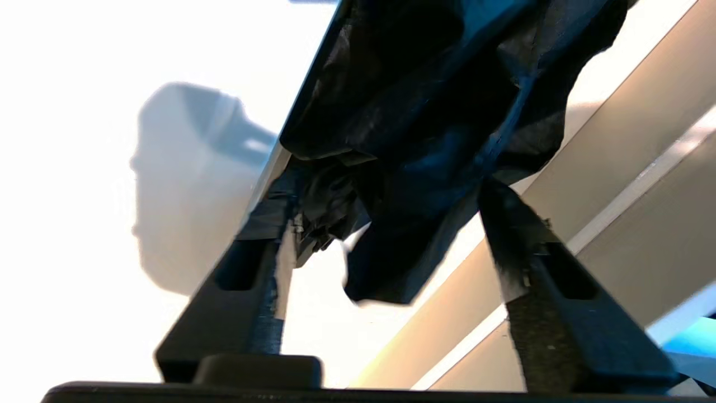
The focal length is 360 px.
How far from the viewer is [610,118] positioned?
0.226 m

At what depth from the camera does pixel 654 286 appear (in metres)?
0.178

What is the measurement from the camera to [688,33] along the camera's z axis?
0.660 feet

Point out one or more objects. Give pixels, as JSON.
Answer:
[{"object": "loose fabric", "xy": [425, 112]}]

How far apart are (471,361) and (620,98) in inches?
8.21

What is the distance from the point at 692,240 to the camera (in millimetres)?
171

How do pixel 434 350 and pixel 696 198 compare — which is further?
pixel 434 350

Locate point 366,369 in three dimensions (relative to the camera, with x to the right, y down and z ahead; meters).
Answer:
(0.007, 0.175, 0.379)

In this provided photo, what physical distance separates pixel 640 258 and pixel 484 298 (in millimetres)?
106

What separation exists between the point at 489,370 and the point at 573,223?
11.8 centimetres

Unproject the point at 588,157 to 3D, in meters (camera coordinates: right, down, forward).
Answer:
(0.149, -0.030, 0.232)

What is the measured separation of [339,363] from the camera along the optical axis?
366mm

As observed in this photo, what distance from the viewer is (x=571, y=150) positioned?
24.5 centimetres

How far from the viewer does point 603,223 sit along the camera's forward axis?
0.699ft

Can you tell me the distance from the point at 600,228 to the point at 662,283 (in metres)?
0.046

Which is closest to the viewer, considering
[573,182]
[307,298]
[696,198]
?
[696,198]

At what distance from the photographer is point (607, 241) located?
0.690 ft

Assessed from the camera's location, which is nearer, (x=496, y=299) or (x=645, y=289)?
(x=645, y=289)
